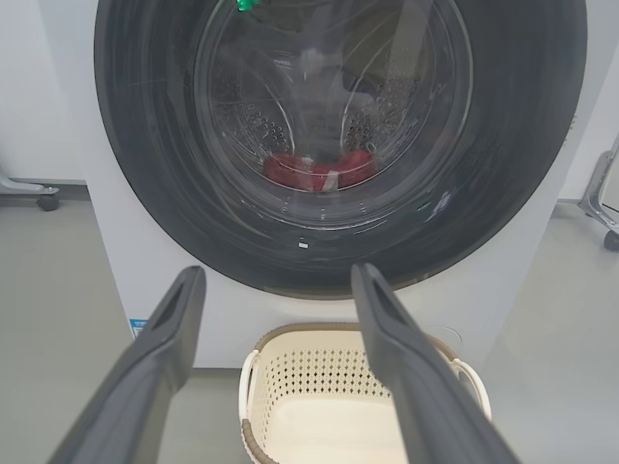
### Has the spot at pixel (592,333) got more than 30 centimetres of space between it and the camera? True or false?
True.

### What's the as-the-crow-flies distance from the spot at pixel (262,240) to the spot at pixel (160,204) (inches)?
Close to 4.8 inches.

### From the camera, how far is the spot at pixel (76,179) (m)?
I'd estimate 0.975 metres.

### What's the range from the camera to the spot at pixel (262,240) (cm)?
I'd say 44.3 centimetres.

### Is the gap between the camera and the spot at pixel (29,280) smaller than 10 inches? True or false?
False.

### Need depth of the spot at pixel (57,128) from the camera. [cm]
Roughly 89.2 centimetres.

